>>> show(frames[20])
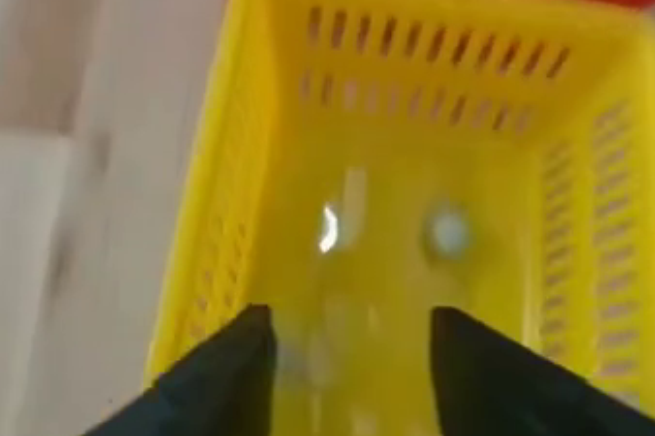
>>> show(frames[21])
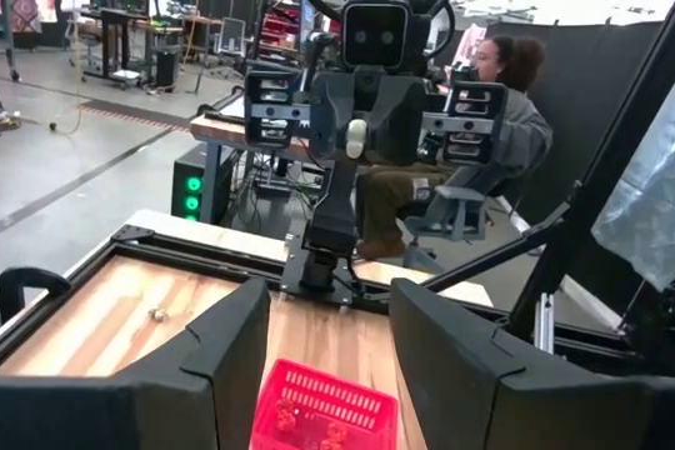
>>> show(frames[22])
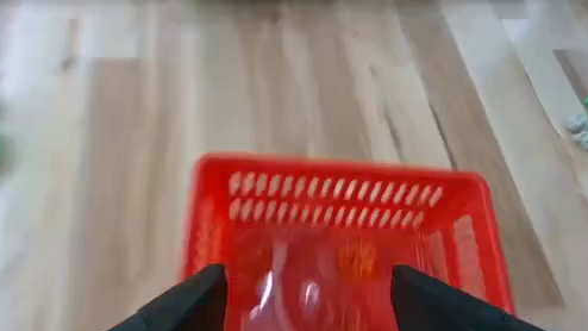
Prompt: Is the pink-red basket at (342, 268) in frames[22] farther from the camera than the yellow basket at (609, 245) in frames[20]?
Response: yep

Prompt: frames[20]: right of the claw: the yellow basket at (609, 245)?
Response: yep

